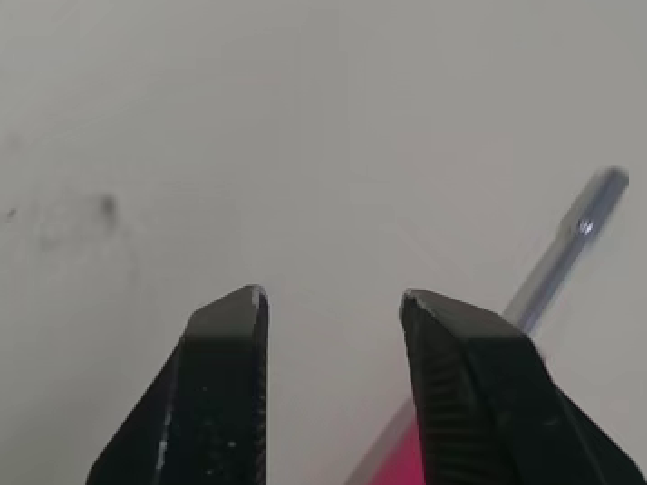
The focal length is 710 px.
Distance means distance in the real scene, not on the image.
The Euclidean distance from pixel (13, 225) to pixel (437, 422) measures 5 inches.
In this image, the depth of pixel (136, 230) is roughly 7 inches.
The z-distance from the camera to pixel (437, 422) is 3 inches.
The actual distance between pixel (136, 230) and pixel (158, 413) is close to 5 inches.
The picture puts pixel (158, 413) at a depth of 3 inches.
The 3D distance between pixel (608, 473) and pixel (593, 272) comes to 7 inches.
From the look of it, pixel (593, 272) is 9 inches from the camera.
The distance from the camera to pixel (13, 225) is 7 inches.
